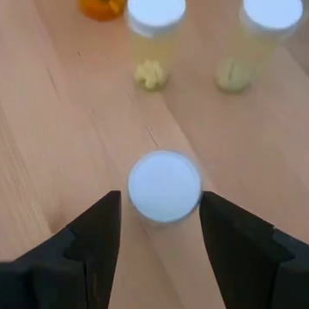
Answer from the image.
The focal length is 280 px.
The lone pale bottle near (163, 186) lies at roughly 4 inches from the camera.
